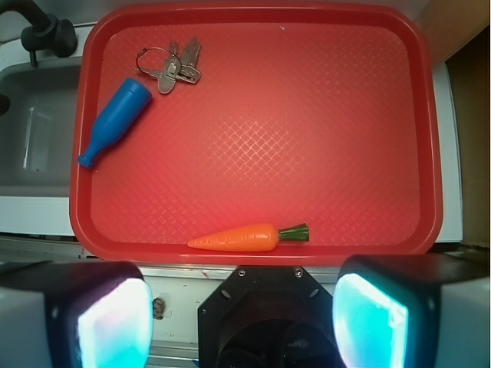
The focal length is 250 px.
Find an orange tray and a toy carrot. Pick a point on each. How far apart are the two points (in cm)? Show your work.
Orange tray: pixel (307, 116), depth ≈ 30.9 cm
Toy carrot: pixel (245, 237), depth ≈ 27.8 cm
Difference in the image plane ≈ 16.2 cm
Depth difference = 30.9 − 27.8 = 3.1 cm
Total distance = √(difference in the image plane² + depth difference²) = √(16.2² + 3.1²) = 16.5 cm
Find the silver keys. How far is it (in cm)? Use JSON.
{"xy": [174, 67], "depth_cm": 31.5}
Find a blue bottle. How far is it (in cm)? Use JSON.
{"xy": [113, 130], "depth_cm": 29.1}
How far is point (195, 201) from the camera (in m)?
0.301
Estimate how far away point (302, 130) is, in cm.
30.7
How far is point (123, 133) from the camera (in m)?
0.301
